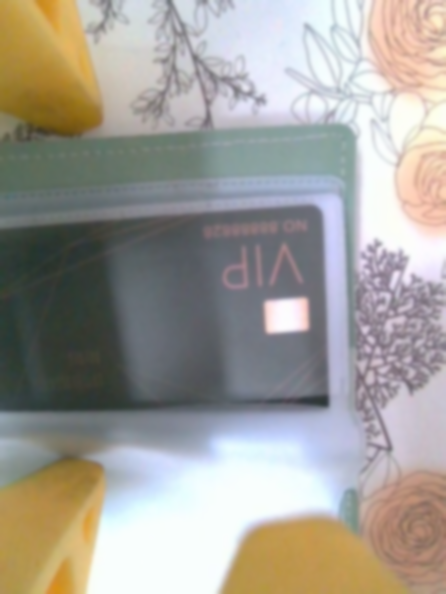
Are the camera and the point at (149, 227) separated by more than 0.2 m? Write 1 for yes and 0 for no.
0

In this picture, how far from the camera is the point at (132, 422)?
The camera sees the point at (132, 422) at a depth of 0.092 m.

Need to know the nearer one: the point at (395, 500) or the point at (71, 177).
Of the point at (395, 500) and the point at (71, 177), the lower depth value goes to the point at (71, 177).

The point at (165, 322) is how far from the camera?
The distance between the lens and the point at (165, 322) is 0.089 m.

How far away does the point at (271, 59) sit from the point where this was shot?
The point at (271, 59) sits 0.096 m from the camera.

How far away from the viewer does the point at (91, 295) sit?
The image puts the point at (91, 295) at a depth of 0.088 m.

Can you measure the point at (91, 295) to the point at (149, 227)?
The real-world distance between the point at (91, 295) and the point at (149, 227) is approximately 0.022 m.

